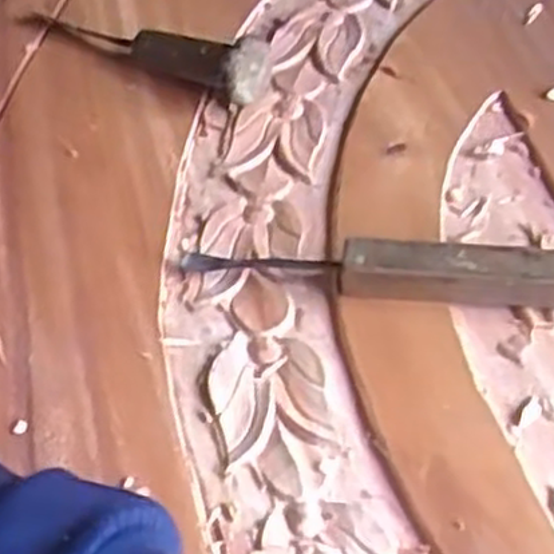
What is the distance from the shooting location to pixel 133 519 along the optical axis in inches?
10.89

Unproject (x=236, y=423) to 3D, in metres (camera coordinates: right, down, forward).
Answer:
(-0.020, 0.071, 0.451)

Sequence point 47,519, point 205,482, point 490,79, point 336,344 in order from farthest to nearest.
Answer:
point 490,79
point 336,344
point 205,482
point 47,519

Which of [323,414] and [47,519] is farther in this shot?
[323,414]

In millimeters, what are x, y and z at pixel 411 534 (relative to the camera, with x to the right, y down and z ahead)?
(59, 114, 407)

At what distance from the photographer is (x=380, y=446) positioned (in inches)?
17.20

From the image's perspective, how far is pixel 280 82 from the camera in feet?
2.00

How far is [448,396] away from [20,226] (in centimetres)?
25.7

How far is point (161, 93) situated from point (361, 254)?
0.20 metres

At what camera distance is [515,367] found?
46.3 centimetres

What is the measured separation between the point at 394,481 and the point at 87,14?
39.6 cm

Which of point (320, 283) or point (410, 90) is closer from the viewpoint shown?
point (320, 283)

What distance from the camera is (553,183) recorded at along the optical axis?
544mm

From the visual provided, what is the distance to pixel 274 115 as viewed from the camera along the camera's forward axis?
23.48 inches

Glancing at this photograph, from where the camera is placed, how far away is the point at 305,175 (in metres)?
0.56

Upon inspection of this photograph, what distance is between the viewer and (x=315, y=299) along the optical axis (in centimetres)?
50.0

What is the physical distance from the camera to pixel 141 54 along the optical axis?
622mm

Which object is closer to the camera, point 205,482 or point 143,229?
point 205,482

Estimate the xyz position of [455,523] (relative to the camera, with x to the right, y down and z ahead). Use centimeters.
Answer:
(7.8, 10.8, 40.6)

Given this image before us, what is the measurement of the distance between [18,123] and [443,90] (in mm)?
263

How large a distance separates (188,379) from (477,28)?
0.32 m

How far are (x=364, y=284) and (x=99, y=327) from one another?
13.9 centimetres

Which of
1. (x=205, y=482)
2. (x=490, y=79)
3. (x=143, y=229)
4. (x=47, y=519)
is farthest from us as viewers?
(x=490, y=79)
